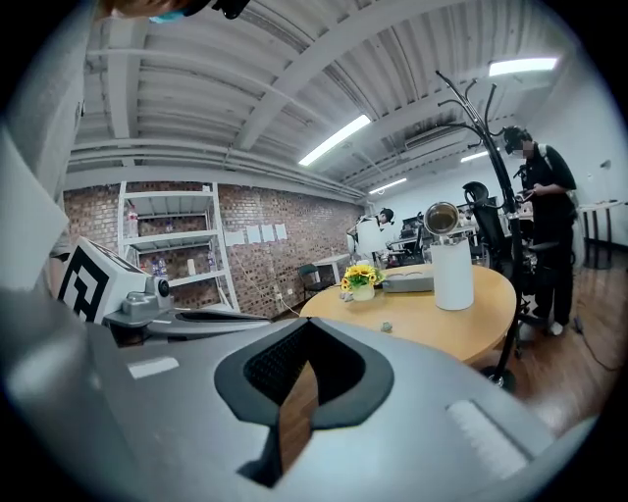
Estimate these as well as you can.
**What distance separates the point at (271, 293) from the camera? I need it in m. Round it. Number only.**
2.4

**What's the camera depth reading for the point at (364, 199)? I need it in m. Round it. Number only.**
5.1

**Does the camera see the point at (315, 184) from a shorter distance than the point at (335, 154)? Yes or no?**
No.

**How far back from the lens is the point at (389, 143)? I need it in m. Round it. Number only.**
2.8

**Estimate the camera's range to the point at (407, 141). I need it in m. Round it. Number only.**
2.4

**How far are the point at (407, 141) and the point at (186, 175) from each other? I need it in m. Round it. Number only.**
4.1

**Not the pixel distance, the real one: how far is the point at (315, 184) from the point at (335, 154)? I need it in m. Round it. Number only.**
1.0

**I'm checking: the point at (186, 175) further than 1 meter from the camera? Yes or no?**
Yes.

